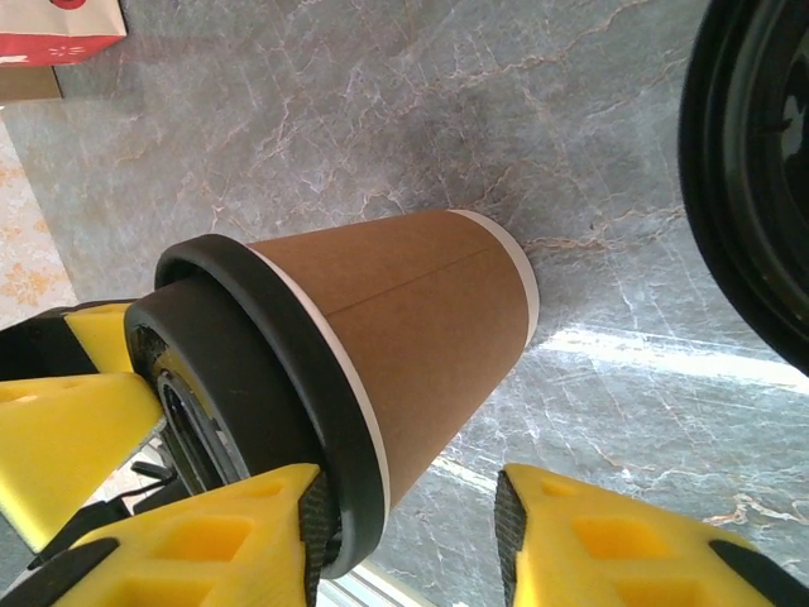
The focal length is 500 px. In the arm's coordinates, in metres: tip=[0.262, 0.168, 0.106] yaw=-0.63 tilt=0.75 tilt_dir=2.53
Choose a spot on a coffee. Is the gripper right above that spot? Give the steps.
Coffee: pixel (417, 315)
Spot straight below the gripper: (611, 316)
Gap right in the picture ≈ -0.022 m
Gap up in the picture ≈ 0.018 m
Picture right, in the arm's axes = (cos(yaw), sin(yaw)) = (cos(-0.63), sin(-0.63)) = (0.808, -0.589)
Picture up, in the arm's axes = (-sin(yaw), cos(yaw)) = (0.589, 0.808)
Move = gap right * picture right + gap up * picture up = -0.022 * (0.808, -0.589) + 0.018 * (0.589, 0.808) = (-0.007, 0.028) m
Target = tip + move = (0.262, 0.168) + (-0.007, 0.028) = (0.255, 0.196) m
Length of the move = sqrt((-0.007)^2 + 0.028^2) = 0.029 m
Lined up (within 0.02 m)? 0.029 >= 0.02, so no
